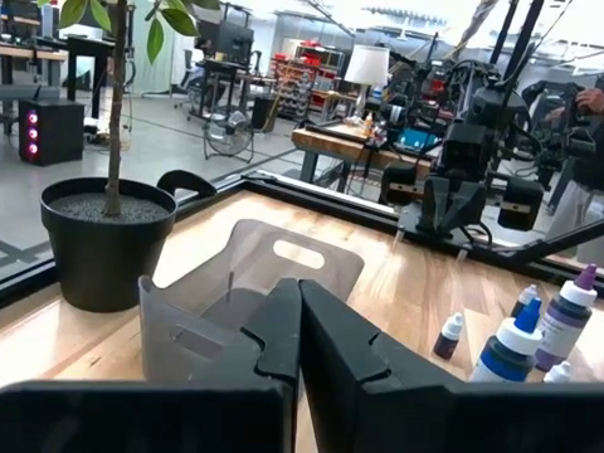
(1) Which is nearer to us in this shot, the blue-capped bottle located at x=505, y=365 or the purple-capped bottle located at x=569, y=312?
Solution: The blue-capped bottle
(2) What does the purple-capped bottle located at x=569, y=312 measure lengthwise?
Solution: About 12.3 centimetres
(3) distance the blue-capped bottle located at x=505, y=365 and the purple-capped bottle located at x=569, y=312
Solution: About 16.3 centimetres
